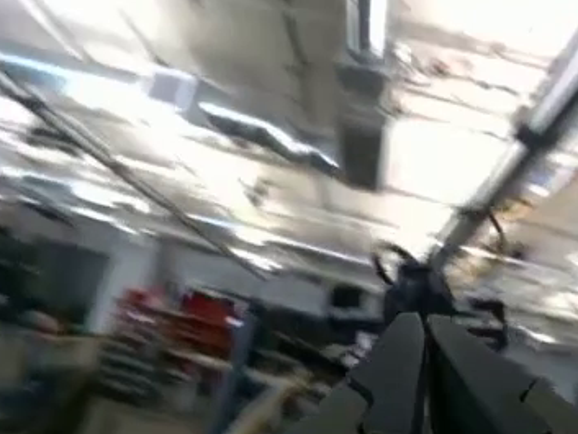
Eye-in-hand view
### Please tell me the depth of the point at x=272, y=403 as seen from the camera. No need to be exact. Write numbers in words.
one hundred twenty-four centimetres

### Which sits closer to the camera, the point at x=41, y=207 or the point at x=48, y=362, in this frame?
the point at x=48, y=362

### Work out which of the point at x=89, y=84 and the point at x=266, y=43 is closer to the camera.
the point at x=266, y=43

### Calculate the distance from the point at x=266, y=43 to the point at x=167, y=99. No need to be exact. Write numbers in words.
eighty-eight centimetres

